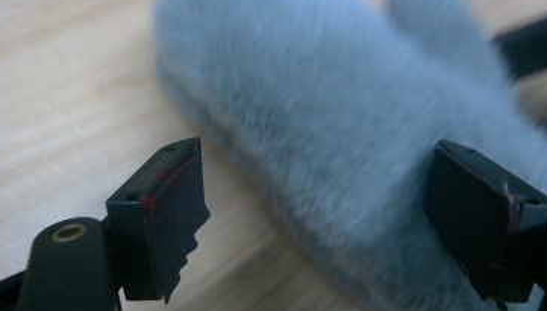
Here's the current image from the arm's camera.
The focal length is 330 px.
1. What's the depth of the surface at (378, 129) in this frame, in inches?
3.5in
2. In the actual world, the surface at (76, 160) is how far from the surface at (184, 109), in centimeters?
4.8cm
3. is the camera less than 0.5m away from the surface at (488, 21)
yes
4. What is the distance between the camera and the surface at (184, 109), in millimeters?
150mm
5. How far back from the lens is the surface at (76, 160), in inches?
5.4in
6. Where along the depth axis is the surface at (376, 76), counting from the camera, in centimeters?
9.0cm
